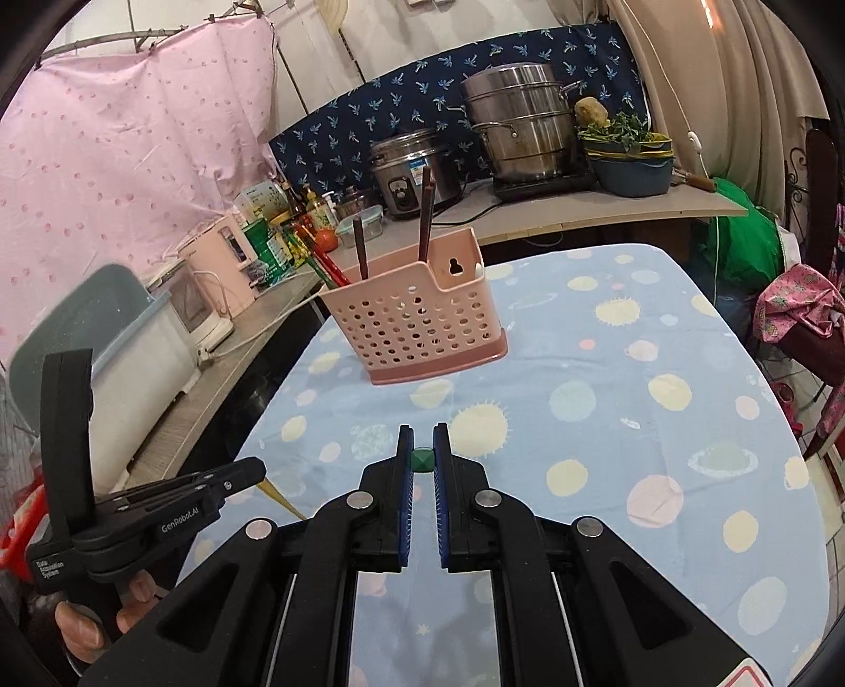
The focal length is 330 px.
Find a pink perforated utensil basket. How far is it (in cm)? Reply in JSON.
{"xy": [418, 321], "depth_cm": 36.4}
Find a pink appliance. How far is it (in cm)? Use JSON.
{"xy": [221, 251], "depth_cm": 69.4}
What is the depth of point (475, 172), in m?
1.102
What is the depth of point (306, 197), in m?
1.073
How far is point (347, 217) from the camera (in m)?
1.018
